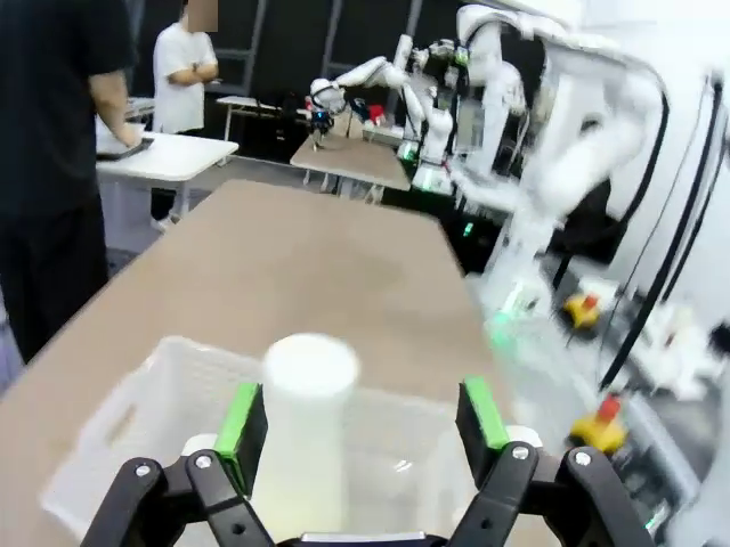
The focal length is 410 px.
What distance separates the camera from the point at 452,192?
2.111 meters

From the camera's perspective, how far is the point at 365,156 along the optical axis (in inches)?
94.83

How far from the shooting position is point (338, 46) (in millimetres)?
4525

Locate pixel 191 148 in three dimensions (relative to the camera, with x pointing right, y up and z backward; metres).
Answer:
(-0.633, 0.485, -1.378)

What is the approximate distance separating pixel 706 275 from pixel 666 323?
5.804 feet

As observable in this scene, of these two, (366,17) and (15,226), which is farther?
(366,17)

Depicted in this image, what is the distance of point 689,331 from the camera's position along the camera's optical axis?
114.9 centimetres

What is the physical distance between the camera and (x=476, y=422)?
4.69 inches

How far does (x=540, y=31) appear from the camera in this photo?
2.415ft

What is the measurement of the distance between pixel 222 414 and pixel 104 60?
2.406ft

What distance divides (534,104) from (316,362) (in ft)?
17.110

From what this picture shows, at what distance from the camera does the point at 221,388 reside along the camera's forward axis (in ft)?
1.219

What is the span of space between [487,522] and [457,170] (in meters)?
2.597

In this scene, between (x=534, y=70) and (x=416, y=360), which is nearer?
(x=416, y=360)

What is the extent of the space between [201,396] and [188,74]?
7.531ft

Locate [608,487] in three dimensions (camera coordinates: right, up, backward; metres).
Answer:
(0.061, -0.051, -0.081)

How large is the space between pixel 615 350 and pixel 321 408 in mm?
1096

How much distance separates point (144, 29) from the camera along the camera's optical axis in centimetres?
423.7

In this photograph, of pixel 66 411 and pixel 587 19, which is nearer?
pixel 66 411

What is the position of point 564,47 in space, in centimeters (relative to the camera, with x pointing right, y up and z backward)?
(45.3, 52.7, -75.1)

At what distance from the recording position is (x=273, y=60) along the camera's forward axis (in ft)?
15.121

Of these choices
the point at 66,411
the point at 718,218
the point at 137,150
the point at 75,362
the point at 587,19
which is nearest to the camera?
the point at 66,411

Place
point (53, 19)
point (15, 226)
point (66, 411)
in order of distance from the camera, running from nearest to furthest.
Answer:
point (66, 411) → point (53, 19) → point (15, 226)
